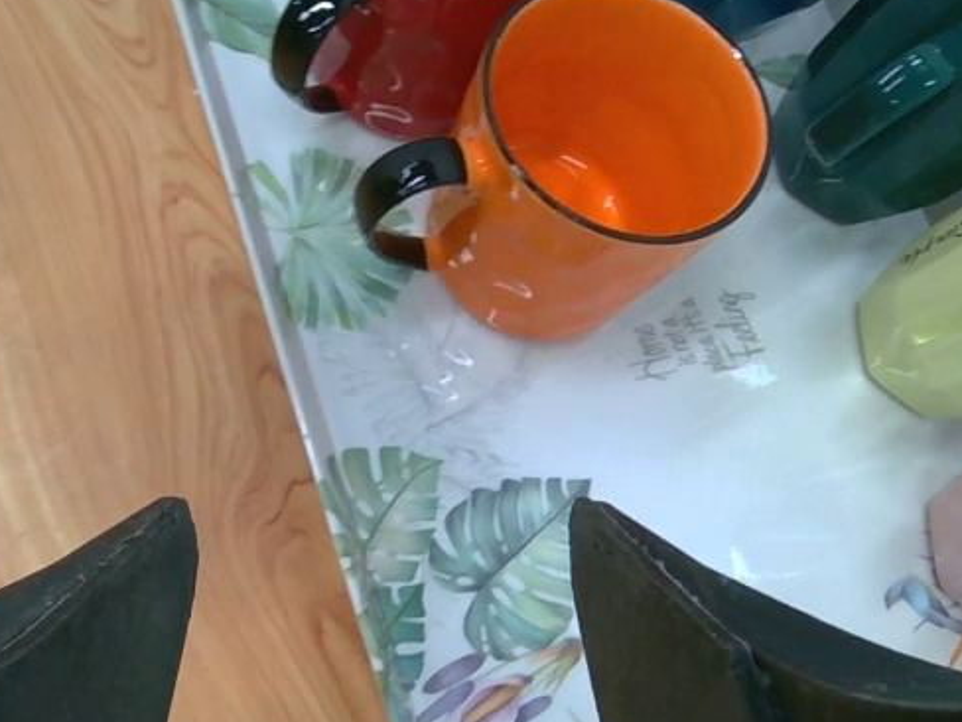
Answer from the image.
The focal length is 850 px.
[request] Which direction, right or left from the camera's perspective, does the orange mug near (598, 162) travel if someone pushes it directly away from the red mug near (389, 22)?
[reply] Right
[request] Would a line sliding down from the top of the photo reach the orange mug near (598, 162) before the red mug near (389, 22)?
[reply] No
[request] If the arm on the image's right takes whichever of the two is further right, which does it take, the red mug near (389, 22) or the orange mug near (598, 162)?
[reply] The orange mug
